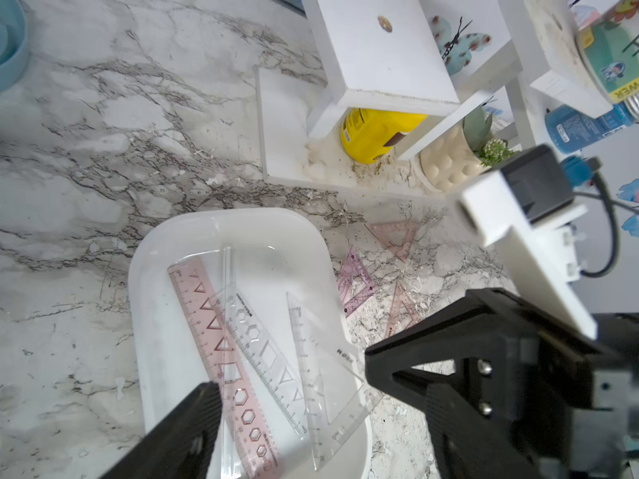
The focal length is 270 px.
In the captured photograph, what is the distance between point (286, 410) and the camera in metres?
0.27

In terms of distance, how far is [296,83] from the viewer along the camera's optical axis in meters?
0.39

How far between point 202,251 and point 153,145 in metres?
0.12

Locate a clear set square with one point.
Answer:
(325, 385)

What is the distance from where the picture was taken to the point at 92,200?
0.25m

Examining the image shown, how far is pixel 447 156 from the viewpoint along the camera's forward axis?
1.383 ft

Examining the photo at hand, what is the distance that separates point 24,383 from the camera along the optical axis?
7.78 inches

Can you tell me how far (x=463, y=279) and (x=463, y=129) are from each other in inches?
8.91

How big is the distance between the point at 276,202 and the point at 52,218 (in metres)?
0.21

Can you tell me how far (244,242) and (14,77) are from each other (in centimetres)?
24.3

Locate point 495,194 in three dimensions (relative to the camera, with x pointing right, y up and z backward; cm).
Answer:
(7.8, 1.9, -11.9)

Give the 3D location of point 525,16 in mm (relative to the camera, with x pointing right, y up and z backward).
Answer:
(178, 180, -232)

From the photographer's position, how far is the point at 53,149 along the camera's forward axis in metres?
0.25

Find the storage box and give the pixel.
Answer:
(135, 298)

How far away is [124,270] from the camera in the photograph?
0.24 meters

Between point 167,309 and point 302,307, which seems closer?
point 167,309

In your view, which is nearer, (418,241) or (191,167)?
(191,167)

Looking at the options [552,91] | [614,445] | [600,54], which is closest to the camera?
[614,445]

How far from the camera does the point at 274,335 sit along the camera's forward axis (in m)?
0.29
